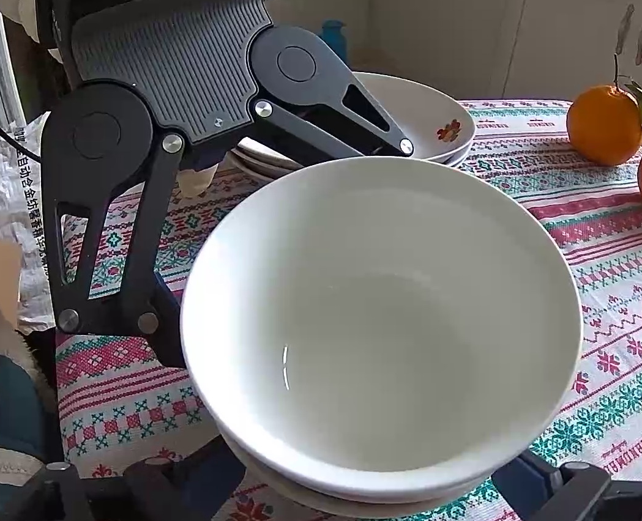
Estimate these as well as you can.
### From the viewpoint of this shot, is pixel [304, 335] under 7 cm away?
No

